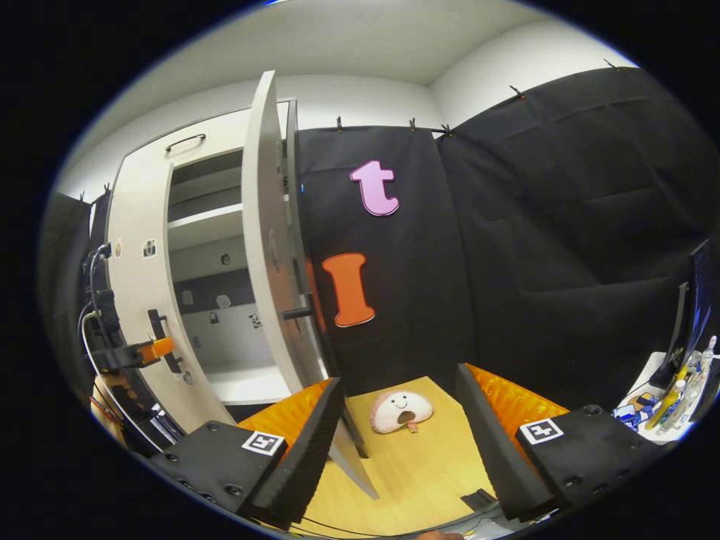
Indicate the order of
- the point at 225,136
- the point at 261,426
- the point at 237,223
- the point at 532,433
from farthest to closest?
the point at 237,223, the point at 225,136, the point at 261,426, the point at 532,433

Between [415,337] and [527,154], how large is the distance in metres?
1.058

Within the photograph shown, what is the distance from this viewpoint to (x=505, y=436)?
0.185ft

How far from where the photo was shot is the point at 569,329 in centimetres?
62.9

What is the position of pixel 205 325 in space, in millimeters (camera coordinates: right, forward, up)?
(-552, 698, -209)

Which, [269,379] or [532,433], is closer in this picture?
[532,433]

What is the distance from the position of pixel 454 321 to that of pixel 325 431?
44.56 inches

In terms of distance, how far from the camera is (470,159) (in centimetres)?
103.2

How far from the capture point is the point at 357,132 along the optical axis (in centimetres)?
103.0

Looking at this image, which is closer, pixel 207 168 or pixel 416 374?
pixel 207 168

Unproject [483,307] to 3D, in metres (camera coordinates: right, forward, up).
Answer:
(0.596, 1.047, -0.206)

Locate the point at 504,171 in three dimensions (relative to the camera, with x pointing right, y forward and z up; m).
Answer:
(0.626, 0.850, 0.513)

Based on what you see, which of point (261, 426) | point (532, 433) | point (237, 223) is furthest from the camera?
point (237, 223)

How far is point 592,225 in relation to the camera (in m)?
0.518

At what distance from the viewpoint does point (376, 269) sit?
39.71 inches

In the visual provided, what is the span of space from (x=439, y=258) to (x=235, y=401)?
1.039m

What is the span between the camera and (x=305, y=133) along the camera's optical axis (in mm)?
956

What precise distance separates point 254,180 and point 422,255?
3.140ft

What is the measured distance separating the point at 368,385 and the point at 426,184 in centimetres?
113.5

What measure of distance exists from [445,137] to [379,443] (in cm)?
169.7

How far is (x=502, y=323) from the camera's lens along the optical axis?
3.098 feet

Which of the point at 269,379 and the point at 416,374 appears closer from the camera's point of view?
the point at 269,379

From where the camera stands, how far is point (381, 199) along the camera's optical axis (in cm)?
104.2
